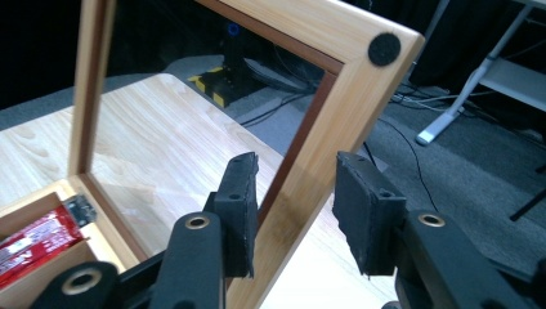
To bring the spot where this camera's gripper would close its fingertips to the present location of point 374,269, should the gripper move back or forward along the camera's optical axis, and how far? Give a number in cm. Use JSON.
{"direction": "back", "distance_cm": 3.6}

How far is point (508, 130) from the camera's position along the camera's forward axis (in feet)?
5.346

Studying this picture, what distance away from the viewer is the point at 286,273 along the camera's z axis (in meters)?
0.308

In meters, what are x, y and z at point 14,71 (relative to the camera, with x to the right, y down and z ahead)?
(-1.058, -0.341, 1.143)

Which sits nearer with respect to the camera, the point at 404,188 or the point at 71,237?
the point at 71,237

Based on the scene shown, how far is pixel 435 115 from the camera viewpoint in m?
1.665

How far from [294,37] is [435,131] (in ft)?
5.404

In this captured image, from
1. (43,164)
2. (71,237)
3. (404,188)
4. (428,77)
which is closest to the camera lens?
(71,237)

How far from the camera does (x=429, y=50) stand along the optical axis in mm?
1717

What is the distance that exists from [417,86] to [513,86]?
55.4cm

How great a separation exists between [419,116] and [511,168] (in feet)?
1.681

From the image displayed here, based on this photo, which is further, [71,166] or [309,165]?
[71,166]

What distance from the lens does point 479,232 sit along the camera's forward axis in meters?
1.136

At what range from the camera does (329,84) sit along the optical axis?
10.3 centimetres

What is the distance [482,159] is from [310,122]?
171.0 cm

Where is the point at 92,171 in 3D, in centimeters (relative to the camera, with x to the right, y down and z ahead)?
(-17.2, 1.7, 26.5)

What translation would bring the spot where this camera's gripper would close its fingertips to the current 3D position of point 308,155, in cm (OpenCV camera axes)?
(0.6, -0.6, 0.1)

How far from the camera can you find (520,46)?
136.2 centimetres

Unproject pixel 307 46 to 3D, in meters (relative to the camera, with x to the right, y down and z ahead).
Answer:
(0.013, -0.040, 0.105)

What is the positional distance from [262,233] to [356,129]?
6.8 centimetres

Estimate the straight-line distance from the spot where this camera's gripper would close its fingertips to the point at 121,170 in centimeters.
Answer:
18.7

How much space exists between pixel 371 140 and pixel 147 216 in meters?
1.377

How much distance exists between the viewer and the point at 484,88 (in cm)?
163.7

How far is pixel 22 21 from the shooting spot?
1.066m

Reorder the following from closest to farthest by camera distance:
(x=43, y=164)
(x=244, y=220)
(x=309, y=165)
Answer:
(x=244, y=220), (x=309, y=165), (x=43, y=164)

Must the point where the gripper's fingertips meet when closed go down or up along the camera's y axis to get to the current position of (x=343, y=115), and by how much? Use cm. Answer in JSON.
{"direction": "up", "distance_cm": 2.1}

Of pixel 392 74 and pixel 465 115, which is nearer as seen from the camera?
pixel 392 74
